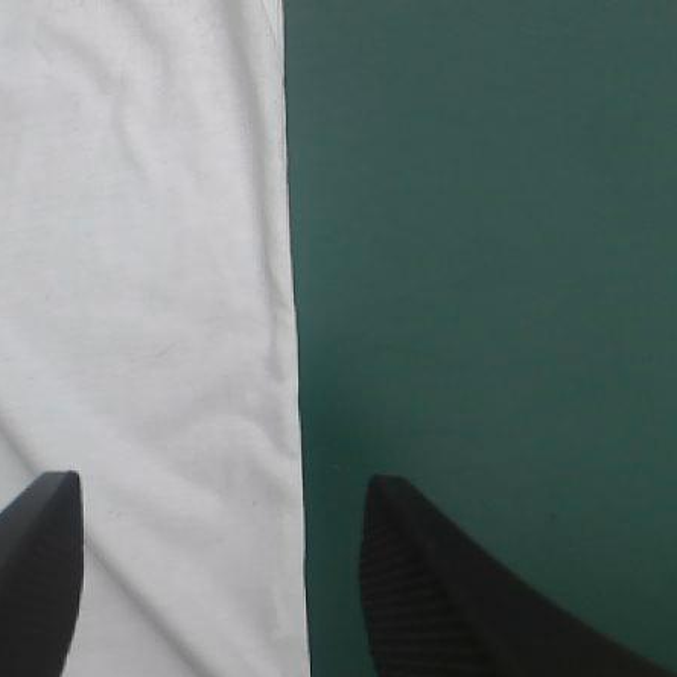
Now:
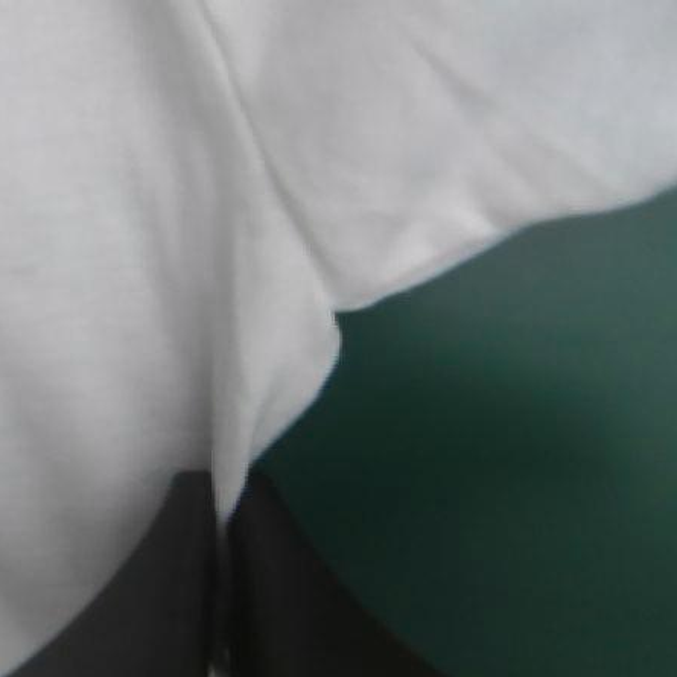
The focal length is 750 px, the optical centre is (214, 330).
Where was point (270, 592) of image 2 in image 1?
on the gripper
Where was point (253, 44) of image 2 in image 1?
out of view
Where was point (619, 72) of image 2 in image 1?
out of view
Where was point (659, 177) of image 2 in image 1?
out of view
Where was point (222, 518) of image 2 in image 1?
on the gripper
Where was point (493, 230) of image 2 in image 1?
out of view
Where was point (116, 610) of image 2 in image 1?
on the gripper
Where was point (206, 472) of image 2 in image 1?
on the gripper
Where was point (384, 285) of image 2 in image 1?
out of view
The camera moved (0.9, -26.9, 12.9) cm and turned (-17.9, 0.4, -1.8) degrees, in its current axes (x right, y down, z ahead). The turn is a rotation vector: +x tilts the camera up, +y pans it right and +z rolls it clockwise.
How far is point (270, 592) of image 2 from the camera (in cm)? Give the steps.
Same point in image 1: it moves with the camera, so can't triangulate
Depth: about 8.4 cm
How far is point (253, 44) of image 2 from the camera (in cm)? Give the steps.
Same point in image 1: out of view, so can't triangulate
Depth: about 10.3 cm
